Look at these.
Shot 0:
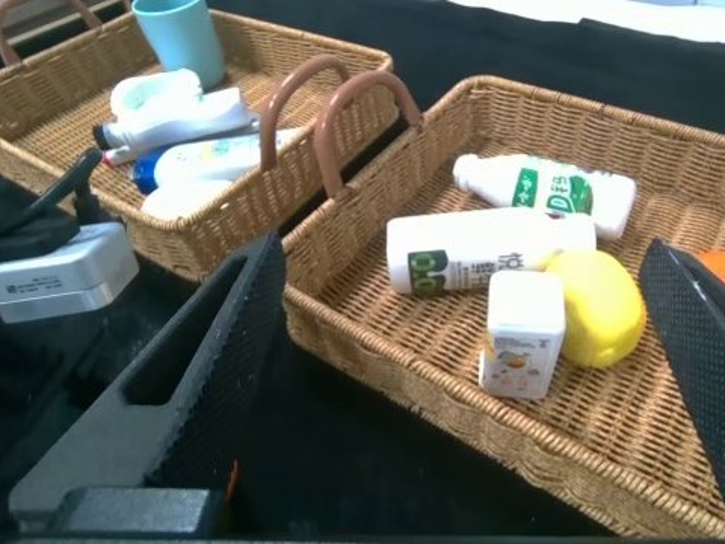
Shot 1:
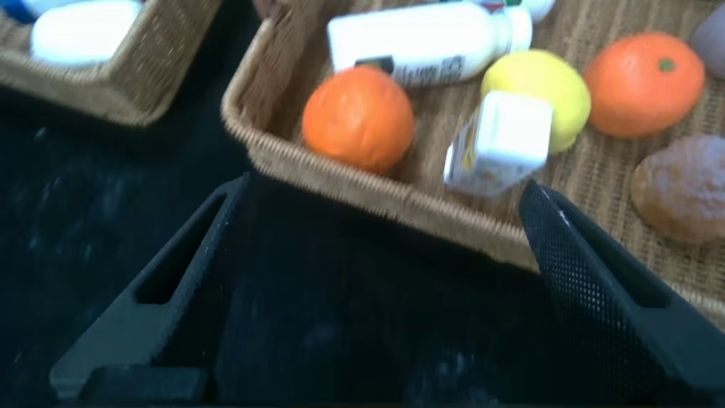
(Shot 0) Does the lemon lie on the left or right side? Right
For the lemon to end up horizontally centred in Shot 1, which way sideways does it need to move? Left
